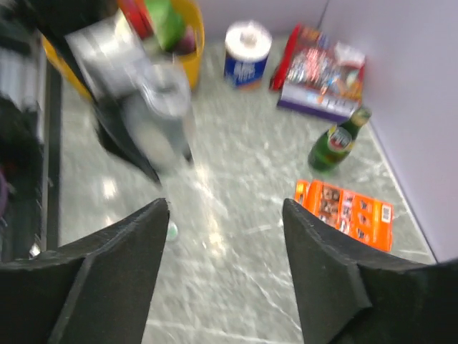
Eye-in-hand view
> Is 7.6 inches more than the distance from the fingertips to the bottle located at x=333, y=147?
Nope
